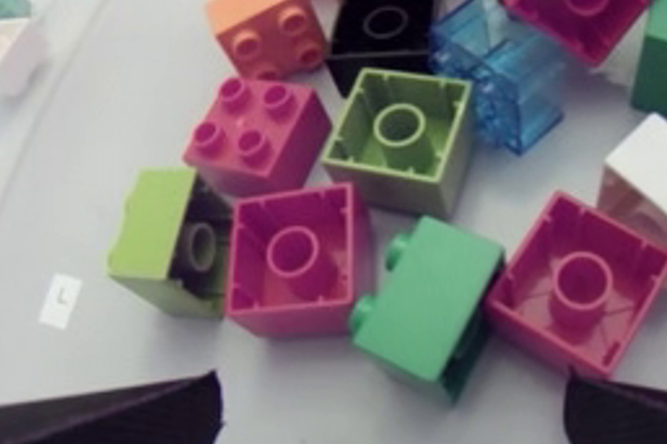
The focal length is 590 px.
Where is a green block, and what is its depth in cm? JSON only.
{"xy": [429, 307], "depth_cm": 11.6}
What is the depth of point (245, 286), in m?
0.14
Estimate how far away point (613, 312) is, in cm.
12.5
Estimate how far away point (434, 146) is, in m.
0.16
